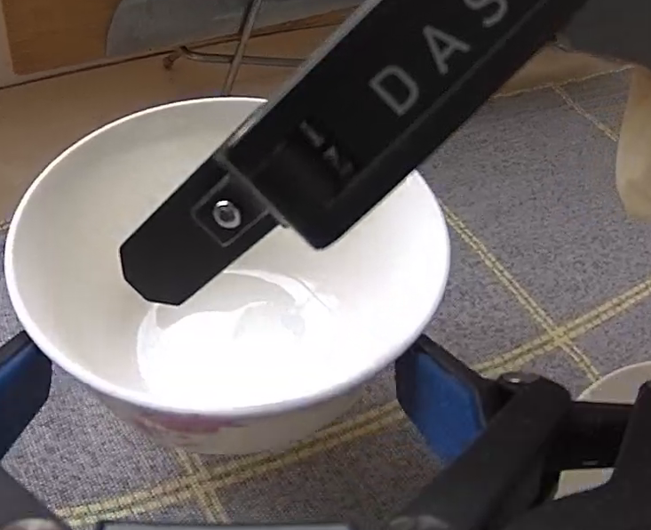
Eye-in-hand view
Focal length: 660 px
In this image, the depth of the white bowl at [234, 299] is roughly 8 inches.
The distance between the lens and the spot at [495, 277] is 11 inches.
The z-distance from the camera to the spot at [591, 286] is 11 inches.
By my estimate, the spot at [421, 357] is 5 inches from the camera.
Looking at the spot at [465, 180] and the spot at [165, 128], the camera sits closer to the spot at [165, 128].
The spot at [483, 224] appears at a camera distance of 12 inches.
